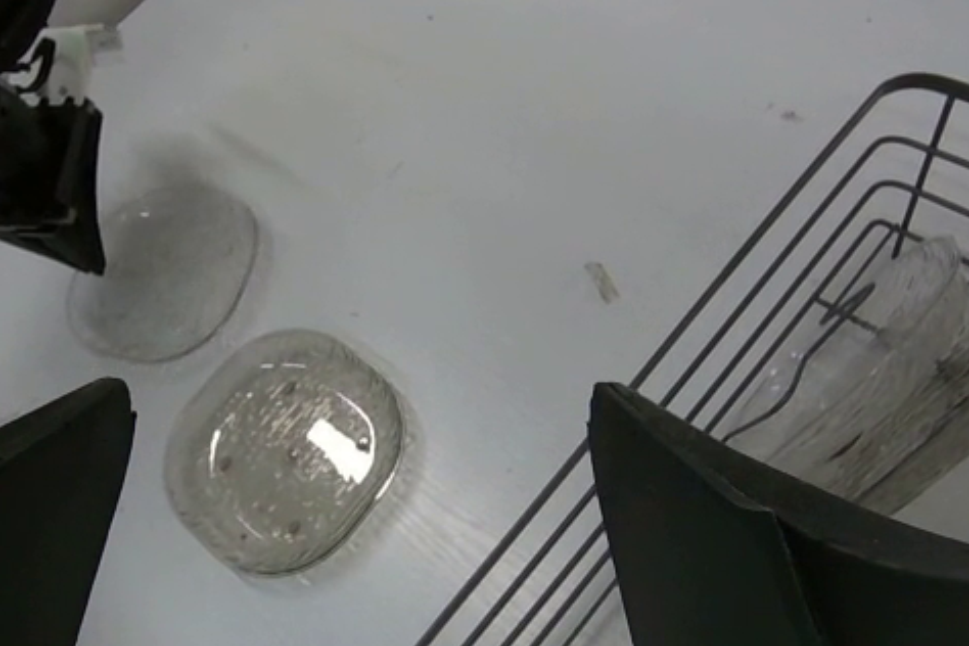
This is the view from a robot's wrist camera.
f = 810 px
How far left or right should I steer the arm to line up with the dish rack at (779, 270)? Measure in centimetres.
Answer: right by 23.1
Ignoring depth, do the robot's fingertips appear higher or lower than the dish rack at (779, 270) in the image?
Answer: lower
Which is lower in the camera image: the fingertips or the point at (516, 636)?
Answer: the point at (516, 636)
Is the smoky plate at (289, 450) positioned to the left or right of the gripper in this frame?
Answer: left
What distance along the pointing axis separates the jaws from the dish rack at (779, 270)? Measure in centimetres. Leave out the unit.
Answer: 22.9
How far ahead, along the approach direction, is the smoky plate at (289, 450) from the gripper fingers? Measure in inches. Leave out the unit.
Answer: 6.4
